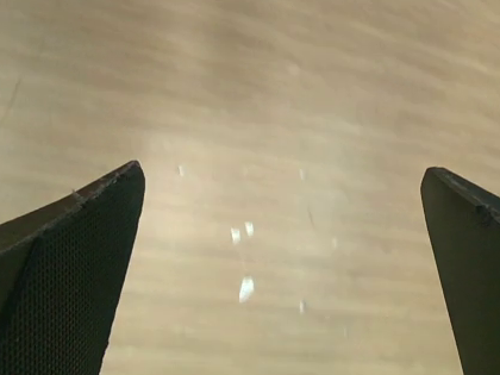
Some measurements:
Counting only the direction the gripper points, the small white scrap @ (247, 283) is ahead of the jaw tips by 0.037 metres.
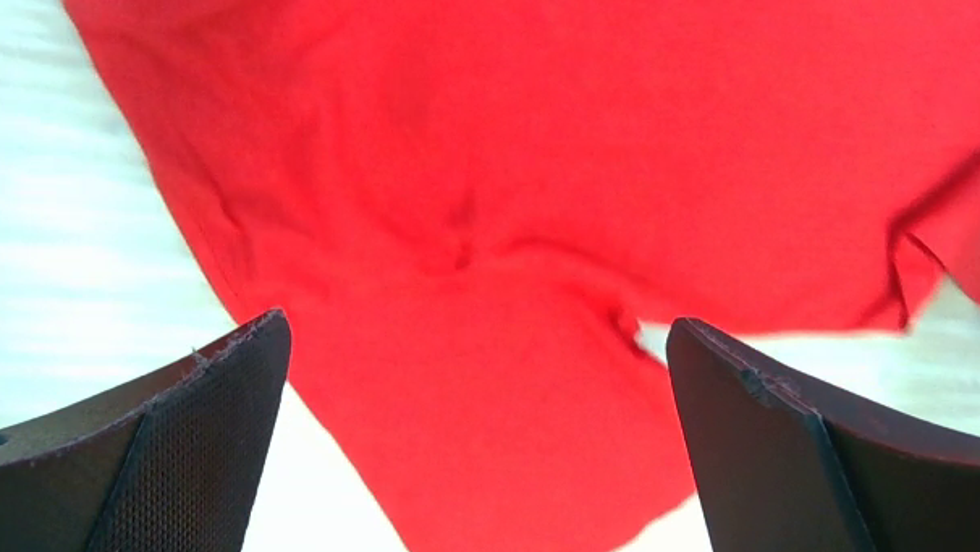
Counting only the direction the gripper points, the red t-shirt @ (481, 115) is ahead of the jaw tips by 0.145 metres.
